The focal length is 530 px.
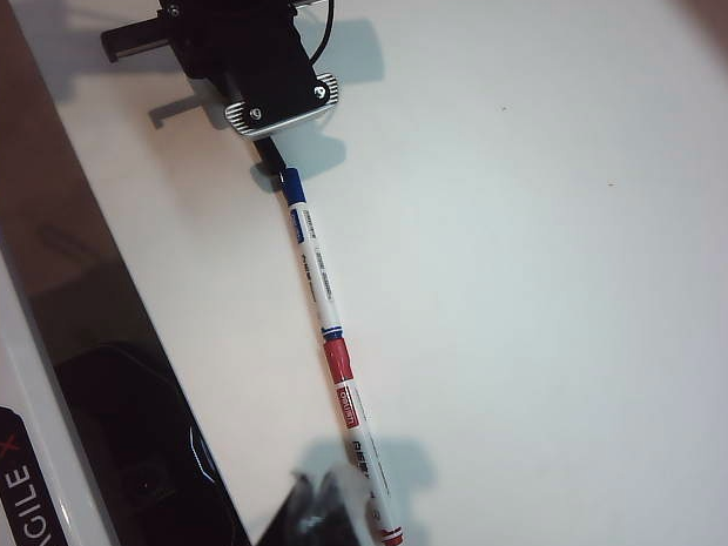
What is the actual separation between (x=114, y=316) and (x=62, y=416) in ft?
0.266

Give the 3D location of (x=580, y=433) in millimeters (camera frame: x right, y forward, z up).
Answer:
(168, 414, -124)

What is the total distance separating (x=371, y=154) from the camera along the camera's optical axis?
0.462 meters

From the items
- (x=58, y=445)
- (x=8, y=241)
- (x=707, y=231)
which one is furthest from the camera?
(x=707, y=231)

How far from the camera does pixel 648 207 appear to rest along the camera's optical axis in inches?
18.94

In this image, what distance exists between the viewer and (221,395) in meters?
0.388

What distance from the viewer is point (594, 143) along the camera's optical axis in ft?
1.619

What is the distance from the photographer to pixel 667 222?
479 millimetres

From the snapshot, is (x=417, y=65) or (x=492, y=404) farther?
(x=417, y=65)

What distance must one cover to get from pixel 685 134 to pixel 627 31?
0.123 metres

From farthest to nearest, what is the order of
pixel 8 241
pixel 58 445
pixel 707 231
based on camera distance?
1. pixel 707 231
2. pixel 8 241
3. pixel 58 445

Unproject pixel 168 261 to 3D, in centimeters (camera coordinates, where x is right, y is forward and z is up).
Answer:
(-15.0, 41.1, 0.9)

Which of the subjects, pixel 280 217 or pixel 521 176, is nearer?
pixel 280 217

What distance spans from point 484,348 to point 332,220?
0.526 feet

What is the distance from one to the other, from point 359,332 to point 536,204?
19.5 cm

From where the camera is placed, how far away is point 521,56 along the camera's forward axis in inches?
20.17

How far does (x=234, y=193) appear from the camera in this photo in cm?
43.5

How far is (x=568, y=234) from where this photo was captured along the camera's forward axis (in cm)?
46.3

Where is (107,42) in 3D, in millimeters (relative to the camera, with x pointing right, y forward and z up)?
(-165, 346, 148)

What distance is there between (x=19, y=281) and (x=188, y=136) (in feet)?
0.555

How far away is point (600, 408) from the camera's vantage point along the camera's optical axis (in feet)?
1.384

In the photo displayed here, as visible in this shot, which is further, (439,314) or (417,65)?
(417,65)

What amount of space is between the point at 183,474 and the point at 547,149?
564 millimetres
